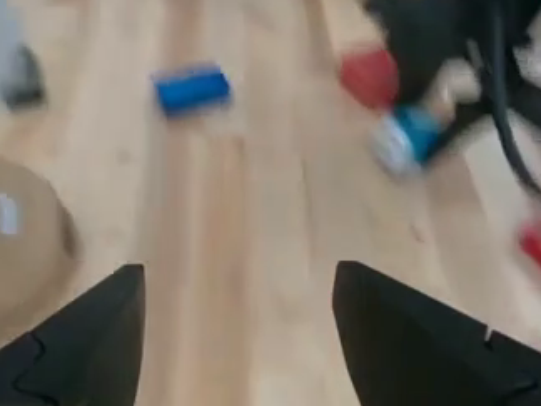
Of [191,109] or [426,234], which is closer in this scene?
[426,234]

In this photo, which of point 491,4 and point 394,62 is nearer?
point 491,4

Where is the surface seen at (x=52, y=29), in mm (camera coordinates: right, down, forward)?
(-227, -181, 535)

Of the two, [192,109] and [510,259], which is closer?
[510,259]

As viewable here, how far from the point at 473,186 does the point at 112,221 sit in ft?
0.923

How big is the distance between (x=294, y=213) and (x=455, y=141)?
0.419ft

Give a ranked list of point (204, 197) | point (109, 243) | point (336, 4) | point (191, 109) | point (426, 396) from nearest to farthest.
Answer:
point (426, 396), point (109, 243), point (204, 197), point (191, 109), point (336, 4)

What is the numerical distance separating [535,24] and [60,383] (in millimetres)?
376

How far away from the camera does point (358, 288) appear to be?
0.097 metres

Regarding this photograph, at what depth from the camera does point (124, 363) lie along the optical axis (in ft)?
0.270

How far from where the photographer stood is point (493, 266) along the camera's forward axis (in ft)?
1.317

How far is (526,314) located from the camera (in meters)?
0.380

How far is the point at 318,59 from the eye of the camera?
53.3cm

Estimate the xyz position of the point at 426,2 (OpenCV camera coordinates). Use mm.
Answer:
(100, -130, 363)

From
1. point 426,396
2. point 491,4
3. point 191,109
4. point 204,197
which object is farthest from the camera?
point 191,109

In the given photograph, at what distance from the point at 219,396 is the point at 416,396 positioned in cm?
26.4

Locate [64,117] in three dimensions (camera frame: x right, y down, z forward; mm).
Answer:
(-182, -75, 457)

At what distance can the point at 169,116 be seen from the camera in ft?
1.535

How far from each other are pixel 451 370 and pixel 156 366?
0.941 feet

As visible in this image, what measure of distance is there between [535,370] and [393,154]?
0.386 m

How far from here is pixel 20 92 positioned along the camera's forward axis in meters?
0.455

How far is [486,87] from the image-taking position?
0.368 metres

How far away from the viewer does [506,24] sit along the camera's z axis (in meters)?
0.354
